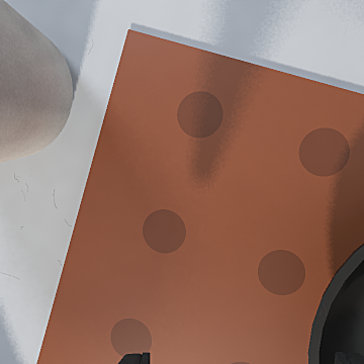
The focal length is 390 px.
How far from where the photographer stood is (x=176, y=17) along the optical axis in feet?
0.47

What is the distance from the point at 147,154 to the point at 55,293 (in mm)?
71

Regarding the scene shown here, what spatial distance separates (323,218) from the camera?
138 millimetres

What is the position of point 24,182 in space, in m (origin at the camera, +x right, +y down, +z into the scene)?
(-0.065, 0.000, 0.160)

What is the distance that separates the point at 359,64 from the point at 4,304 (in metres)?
0.17

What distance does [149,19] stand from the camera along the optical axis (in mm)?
145

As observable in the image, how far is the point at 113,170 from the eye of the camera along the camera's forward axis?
150 millimetres

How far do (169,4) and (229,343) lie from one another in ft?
0.43

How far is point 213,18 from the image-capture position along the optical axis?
0.14 metres

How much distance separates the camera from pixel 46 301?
6.41 inches

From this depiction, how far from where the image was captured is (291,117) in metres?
0.14

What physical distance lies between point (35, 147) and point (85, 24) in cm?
5.1

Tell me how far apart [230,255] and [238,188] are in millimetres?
25

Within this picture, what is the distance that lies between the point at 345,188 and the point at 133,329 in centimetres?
9.8

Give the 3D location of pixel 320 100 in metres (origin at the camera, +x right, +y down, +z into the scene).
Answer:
(0.049, -0.028, 0.135)

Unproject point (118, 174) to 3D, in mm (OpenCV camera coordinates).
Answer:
(-25, -3, 150)

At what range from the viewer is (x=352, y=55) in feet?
0.44

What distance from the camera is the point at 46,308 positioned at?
0.16 m
